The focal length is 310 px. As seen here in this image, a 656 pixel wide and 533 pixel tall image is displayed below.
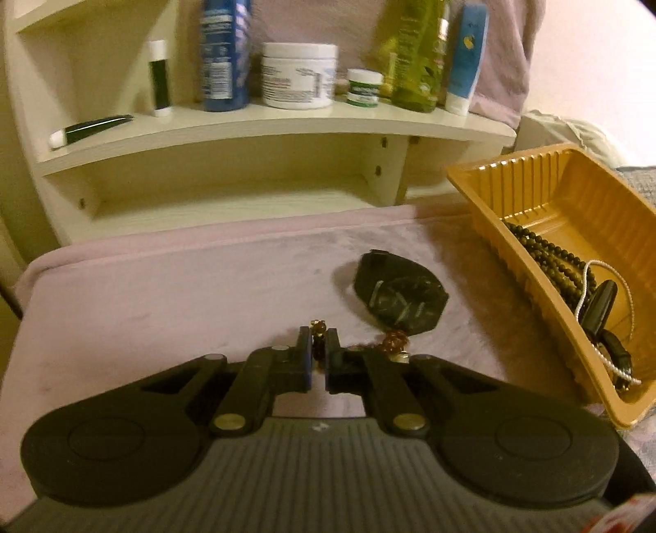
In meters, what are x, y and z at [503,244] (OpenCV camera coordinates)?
(0.132, -0.012, 0.195)

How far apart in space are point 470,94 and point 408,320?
0.834 feet

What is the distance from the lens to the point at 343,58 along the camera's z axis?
9.67 inches

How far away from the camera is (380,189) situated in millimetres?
312

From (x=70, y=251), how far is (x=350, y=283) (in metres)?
0.241

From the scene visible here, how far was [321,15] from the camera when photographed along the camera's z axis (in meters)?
0.211

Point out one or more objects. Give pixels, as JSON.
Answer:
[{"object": "beaded bracelet", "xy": [394, 341]}]

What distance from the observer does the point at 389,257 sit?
0.687 ft

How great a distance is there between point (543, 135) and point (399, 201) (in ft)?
0.989

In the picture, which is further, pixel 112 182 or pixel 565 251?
pixel 112 182

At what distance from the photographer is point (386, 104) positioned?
26.4cm

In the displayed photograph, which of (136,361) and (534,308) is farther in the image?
(534,308)

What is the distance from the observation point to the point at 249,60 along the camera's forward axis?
201 mm

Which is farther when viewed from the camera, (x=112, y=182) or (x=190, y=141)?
(x=112, y=182)

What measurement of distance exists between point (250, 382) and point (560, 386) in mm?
210

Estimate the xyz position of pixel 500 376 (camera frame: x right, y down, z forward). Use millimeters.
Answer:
(115, 74, 163)

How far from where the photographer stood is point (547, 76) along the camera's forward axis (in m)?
0.329

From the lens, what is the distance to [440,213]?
0.292m
